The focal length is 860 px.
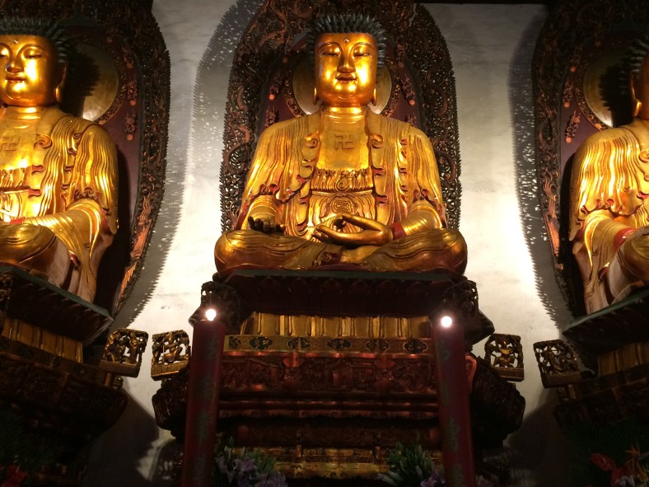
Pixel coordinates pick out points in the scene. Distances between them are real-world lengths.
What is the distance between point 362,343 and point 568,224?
1.89 metres

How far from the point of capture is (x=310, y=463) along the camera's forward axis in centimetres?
280

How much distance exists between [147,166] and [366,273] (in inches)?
70.3

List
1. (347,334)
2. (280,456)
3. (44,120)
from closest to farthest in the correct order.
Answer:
(280,456) → (347,334) → (44,120)

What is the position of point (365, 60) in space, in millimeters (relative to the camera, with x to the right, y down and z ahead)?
(212, -952, 4473)

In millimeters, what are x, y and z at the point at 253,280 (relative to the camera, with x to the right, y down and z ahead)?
(-268, 139, 3262)

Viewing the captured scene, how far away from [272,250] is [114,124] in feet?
5.98

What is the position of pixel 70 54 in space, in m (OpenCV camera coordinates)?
(-1.40, -1.04, 4.79)

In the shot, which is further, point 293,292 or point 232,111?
point 232,111

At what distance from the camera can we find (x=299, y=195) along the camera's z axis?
13.7 feet

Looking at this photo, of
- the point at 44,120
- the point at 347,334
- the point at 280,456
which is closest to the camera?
the point at 280,456

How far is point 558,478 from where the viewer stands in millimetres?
3854

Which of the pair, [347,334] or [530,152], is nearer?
[347,334]

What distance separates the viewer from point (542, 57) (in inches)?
186

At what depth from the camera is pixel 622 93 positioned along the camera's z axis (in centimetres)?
484

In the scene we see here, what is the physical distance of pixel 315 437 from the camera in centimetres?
288

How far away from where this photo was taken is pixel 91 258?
3947 millimetres

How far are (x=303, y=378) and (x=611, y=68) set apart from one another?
3.01 m

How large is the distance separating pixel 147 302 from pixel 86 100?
1336mm

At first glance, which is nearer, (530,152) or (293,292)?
(293,292)

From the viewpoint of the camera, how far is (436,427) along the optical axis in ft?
9.45

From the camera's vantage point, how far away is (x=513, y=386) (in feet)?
11.1

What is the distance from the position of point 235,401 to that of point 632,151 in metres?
2.54
